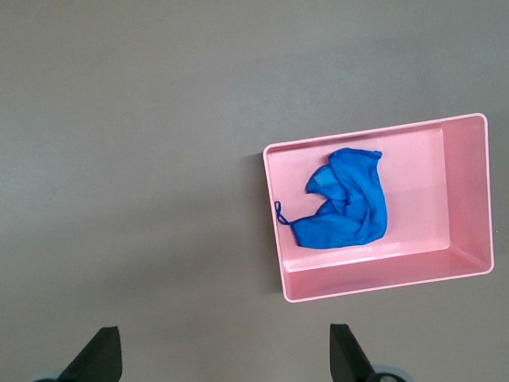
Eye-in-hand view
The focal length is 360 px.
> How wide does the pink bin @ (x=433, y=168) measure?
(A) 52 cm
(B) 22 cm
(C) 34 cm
C
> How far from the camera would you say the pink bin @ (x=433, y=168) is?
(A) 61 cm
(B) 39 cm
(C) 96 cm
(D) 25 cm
A
